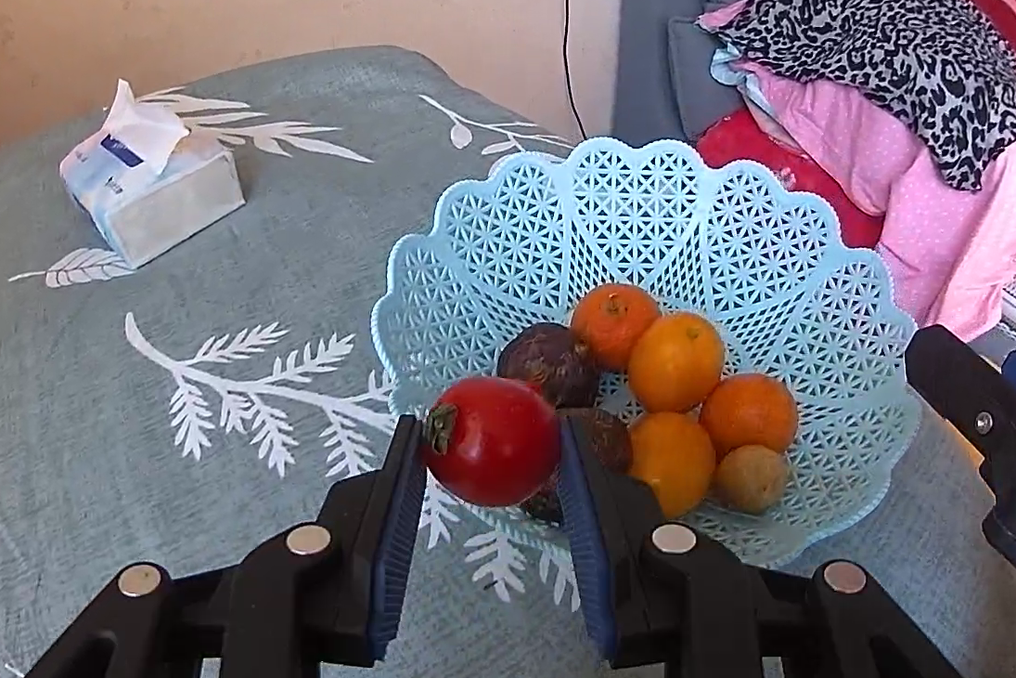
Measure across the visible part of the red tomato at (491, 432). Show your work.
Actual size ≈ 2.7 cm
Edges: (489, 505), (494, 377)
Apparent size = √((494 - 489)² + (505 - 377)²) = 128 px
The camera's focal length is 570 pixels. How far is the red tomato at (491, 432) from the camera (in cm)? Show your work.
Depth = focal length × actual size / apparent size = 570 × 2.7 / 128 = 12.0 cm
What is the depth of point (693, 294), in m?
0.275
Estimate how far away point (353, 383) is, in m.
0.247
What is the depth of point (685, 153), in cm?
27.5
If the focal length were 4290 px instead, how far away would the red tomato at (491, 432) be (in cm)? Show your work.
Depth = focal length × actual size / apparent size = 4290 × 2.7 / 128 = 90.5 cm
